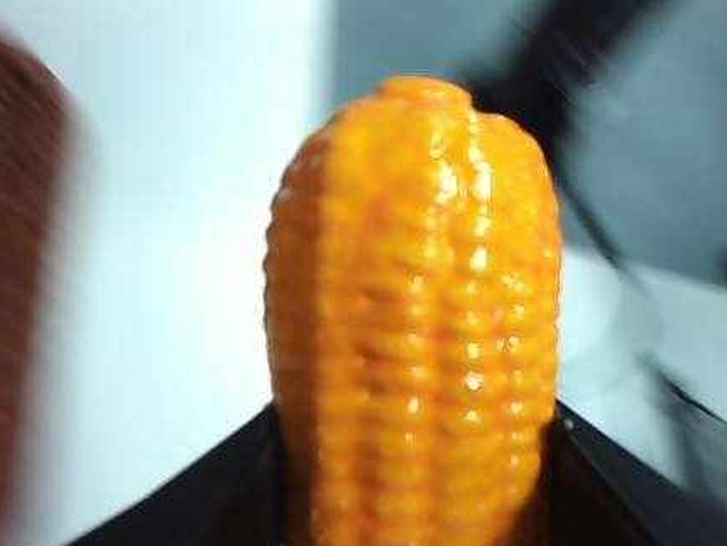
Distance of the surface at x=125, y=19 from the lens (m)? roughly 0.539 m
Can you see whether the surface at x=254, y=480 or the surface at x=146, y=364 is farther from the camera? the surface at x=146, y=364
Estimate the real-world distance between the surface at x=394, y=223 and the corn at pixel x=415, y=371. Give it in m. roughly 0.020 m
